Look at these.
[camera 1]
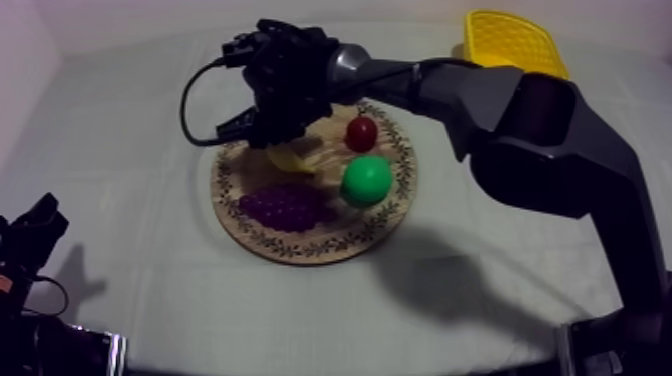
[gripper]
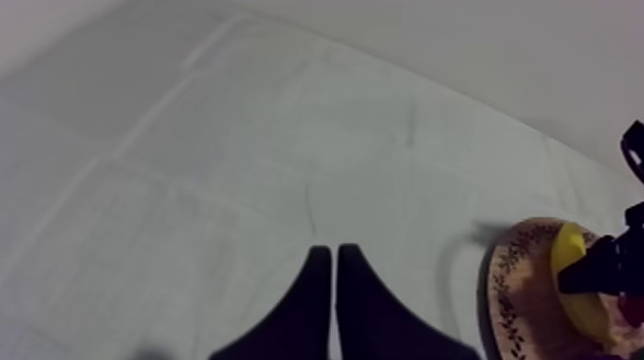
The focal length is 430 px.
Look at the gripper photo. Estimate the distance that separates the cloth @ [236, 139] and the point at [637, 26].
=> 0.622 m
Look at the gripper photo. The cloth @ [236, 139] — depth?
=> 0.424 m
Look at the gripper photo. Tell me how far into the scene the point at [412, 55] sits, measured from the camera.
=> 0.620 m
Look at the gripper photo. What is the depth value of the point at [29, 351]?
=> 0.227 m
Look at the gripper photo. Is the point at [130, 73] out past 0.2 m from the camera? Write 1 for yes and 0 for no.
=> 1
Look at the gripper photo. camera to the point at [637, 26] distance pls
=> 0.497 m
